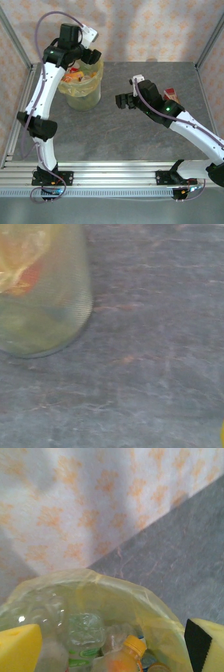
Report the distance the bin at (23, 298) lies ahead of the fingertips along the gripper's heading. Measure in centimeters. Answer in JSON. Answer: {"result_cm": 20.3}
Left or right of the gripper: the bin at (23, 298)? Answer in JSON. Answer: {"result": "left"}
